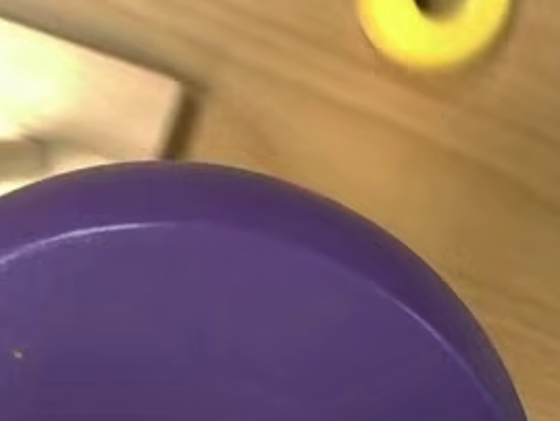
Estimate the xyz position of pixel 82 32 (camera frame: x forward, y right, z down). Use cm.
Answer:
(28.1, -7.1, -6.4)

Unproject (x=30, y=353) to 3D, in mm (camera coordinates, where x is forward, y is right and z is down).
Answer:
(72, -23, 13)

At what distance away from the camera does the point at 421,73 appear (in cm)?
28.8

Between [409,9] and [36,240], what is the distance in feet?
0.709

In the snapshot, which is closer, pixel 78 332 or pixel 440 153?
pixel 78 332

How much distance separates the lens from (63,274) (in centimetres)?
7.1

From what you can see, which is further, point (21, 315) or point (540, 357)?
point (540, 357)

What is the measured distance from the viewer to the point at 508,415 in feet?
0.271

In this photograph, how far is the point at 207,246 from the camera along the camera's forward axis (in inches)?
2.86

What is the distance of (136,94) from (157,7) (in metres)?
0.037

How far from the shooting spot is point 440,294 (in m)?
0.083

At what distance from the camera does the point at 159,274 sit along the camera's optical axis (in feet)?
0.237

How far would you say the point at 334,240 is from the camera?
3.05 inches

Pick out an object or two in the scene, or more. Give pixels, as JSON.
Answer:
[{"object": "wide purple ring", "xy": [163, 351]}]

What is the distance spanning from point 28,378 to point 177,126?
0.717 ft

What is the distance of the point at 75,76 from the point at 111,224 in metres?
0.204

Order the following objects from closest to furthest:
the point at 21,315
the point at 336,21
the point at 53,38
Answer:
the point at 21,315, the point at 53,38, the point at 336,21

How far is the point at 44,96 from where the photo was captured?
26.3 centimetres
